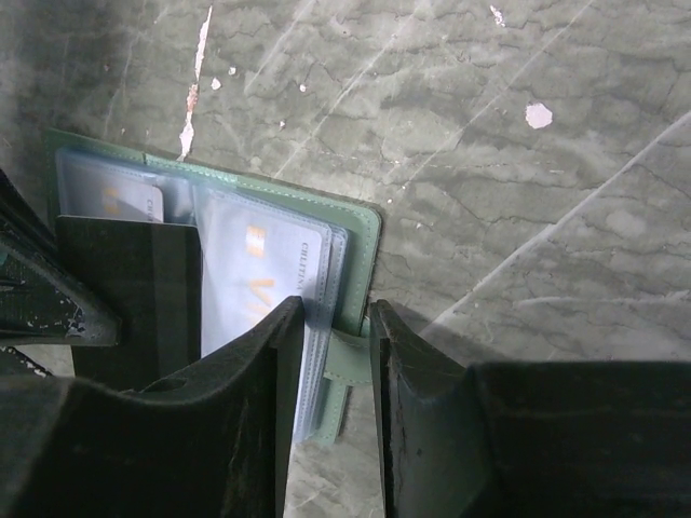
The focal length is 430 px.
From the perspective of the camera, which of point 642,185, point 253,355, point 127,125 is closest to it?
point 253,355

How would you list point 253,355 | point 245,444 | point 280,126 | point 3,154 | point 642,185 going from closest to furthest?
point 245,444, point 253,355, point 642,185, point 280,126, point 3,154

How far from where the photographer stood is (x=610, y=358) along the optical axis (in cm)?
13.3

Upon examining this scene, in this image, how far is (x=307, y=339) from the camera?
161 millimetres

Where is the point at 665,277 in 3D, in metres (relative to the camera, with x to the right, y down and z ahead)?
(0.090, 0.006, 0.121)

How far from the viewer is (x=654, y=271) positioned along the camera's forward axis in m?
0.12

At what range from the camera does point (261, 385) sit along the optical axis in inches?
3.27

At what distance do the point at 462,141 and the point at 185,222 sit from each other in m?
0.11

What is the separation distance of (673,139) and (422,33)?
0.07 m

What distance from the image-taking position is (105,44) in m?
0.17

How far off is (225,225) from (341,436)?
3.99 inches

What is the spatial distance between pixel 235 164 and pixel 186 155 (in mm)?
24

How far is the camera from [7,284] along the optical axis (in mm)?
155

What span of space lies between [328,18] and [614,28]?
0.08 meters

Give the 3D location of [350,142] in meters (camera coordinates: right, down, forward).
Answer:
(-0.001, -0.038, 0.143)

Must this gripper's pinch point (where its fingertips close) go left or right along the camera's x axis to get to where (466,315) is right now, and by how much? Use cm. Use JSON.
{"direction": "right", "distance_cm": 4.2}

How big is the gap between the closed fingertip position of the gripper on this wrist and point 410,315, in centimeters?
2.5

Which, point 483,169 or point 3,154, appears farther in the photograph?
point 3,154

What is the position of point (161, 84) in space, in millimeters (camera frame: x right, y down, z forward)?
(-75, -67, 164)

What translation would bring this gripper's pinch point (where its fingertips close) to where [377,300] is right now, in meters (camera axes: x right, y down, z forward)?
(0.012, 0.000, 0.007)

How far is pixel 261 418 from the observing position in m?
0.08

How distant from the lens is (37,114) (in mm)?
193

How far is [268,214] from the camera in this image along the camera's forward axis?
15.4 cm

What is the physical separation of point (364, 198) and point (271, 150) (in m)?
0.04

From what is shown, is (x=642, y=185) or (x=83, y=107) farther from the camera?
(x=83, y=107)

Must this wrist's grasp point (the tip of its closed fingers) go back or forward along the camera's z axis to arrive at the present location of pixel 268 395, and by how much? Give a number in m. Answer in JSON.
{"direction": "back", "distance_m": 0.063}

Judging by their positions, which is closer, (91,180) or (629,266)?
(629,266)
